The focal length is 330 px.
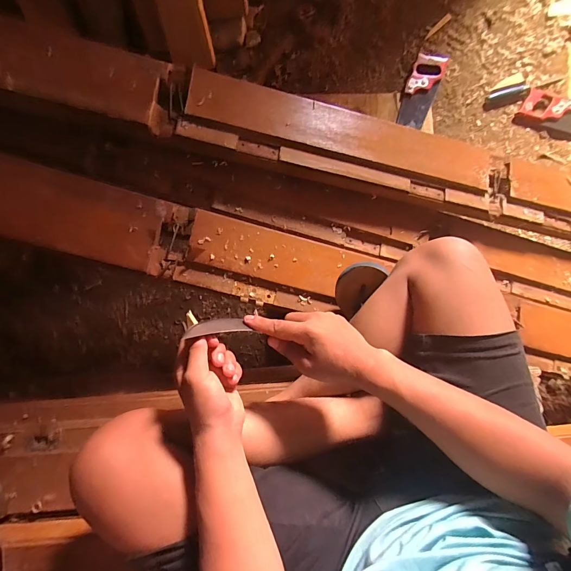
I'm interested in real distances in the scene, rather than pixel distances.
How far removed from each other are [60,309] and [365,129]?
890 mm

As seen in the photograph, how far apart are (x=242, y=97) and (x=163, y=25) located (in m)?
0.595

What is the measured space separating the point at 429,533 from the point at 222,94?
26.67 inches

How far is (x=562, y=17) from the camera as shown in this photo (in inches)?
39.48

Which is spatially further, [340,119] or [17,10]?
[17,10]

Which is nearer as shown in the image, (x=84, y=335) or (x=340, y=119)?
(x=340, y=119)

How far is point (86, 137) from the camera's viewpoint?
58.1 cm

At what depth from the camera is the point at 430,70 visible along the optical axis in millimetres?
983

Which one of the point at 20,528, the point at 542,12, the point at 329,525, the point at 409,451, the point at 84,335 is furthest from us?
the point at 542,12

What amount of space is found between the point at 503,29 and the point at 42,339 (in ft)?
5.266

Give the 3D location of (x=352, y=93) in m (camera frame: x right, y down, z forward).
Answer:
(0.200, -0.575, 0.999)

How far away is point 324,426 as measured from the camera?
0.461 meters

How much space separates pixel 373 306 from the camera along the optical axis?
0.486 m

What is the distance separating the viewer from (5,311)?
90.5cm

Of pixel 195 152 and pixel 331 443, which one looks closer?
pixel 331 443

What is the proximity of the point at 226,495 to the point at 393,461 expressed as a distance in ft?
0.812

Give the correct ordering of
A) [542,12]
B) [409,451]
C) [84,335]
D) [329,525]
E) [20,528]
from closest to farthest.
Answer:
1. [329,525]
2. [409,451]
3. [20,528]
4. [84,335]
5. [542,12]

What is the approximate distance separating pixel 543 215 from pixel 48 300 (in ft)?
4.056

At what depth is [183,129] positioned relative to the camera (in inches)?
22.37

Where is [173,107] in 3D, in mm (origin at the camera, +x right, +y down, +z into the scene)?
(-193, -308, 578)

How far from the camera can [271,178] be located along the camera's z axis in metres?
0.635

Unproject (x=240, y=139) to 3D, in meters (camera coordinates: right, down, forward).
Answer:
(-0.080, -0.257, 0.590)

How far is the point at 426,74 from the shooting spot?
0.982 meters
